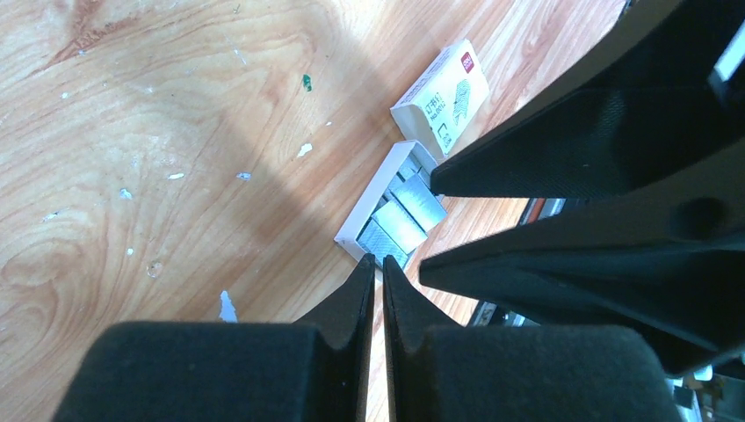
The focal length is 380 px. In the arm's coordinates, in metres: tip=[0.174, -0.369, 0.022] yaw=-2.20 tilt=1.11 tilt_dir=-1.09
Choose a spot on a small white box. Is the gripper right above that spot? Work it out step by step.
Small white box: pixel (436, 109)
Where the gripper would land: (377, 262)
Offset right in the image ≈ 0.029 m
Offset up in the image ≈ 0.067 m
Image right, in the arm's axes = (cos(yaw), sin(yaw)) = (cos(-2.20), sin(-2.20)) = (-0.589, -0.808)
Image up, in the arm's axes = (-sin(yaw), cos(yaw)) = (0.808, -0.589)
Move = offset right × image right + offset up × image up = 0.029 × (-0.589, -0.808) + 0.067 × (0.808, -0.589) = (0.037, -0.063) m
Target = tip + move = (0.174, -0.369) + (0.037, -0.063) = (0.211, -0.432) m
Distance to move = √(0.037² + (-0.063)²) = 0.073 m
Lined up (within 0.02 m)? 0.073 ≥ 0.02, so no
